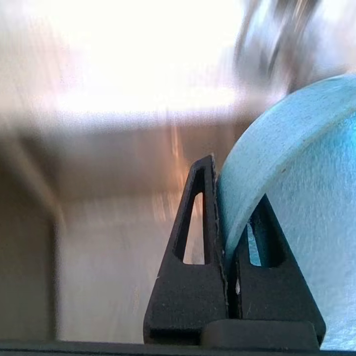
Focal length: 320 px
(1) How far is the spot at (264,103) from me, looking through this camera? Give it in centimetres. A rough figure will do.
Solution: 32 cm
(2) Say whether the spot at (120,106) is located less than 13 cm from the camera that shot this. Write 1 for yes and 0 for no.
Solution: 0
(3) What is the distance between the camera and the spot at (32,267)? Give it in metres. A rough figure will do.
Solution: 0.32 m
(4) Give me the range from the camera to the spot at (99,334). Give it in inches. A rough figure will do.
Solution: 15 in
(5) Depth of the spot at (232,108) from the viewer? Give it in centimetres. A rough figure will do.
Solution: 31 cm
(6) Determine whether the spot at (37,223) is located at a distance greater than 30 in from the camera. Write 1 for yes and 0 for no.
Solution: 0
